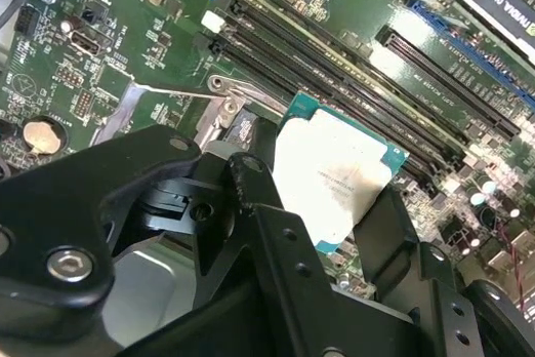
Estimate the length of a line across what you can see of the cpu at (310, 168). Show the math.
True size ≈ 4.1 cm
Edge pixels: (275, 146), (369, 206)
Apparent size = √((369 − 275)² + (206 − 146)²) = 112 px
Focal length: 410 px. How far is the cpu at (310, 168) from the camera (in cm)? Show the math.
Depth = focal length × true size / apparent size = 410 × 4.1 / 112 = 15.0 cm
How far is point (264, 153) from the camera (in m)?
0.129
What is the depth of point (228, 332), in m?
0.067
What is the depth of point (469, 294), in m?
0.113
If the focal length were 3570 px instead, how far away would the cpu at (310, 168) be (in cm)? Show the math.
Depth = focal length × true size / apparent size = 3570 × 4.1 / 112 = 130.7 cm
